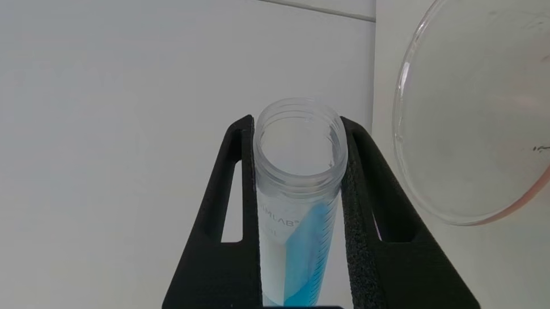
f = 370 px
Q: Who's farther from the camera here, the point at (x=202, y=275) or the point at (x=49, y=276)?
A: point at (x=49, y=276)
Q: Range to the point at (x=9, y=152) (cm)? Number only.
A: 31.5
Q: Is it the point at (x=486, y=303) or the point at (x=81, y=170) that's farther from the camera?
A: point at (x=81, y=170)
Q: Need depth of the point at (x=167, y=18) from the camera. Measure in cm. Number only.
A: 36.1
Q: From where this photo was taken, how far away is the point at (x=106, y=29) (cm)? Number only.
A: 34.6
